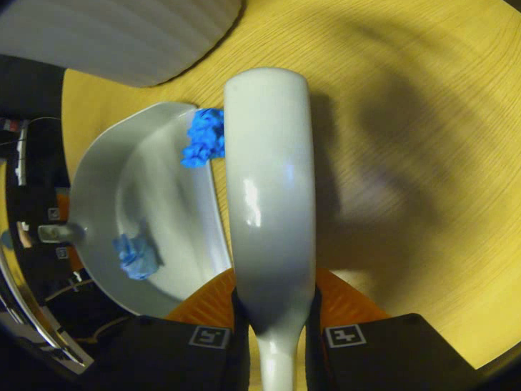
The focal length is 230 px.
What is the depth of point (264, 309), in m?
0.091
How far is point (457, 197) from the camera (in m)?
0.125
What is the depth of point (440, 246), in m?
0.128
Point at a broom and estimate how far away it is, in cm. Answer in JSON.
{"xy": [269, 199], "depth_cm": 8.8}
